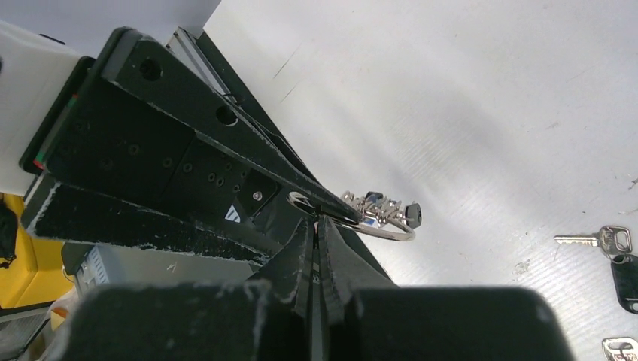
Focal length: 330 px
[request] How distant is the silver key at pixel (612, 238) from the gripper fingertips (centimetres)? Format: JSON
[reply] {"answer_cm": 28.7}
